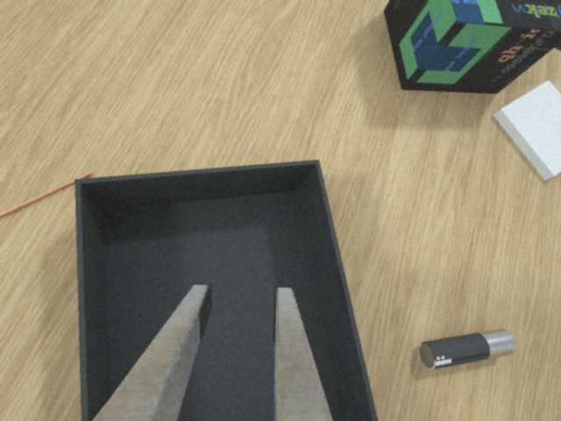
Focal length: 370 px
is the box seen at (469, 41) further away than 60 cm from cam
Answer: nope
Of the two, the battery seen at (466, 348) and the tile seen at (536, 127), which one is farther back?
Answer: the tile
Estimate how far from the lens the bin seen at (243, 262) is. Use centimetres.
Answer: 25.7 cm
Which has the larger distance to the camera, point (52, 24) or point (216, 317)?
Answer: point (52, 24)
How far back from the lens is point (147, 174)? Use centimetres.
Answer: 21.2 cm
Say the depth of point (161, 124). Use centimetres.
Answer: 27.9 cm
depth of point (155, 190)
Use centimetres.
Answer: 23.2 cm
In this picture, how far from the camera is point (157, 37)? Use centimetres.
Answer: 30.2 cm
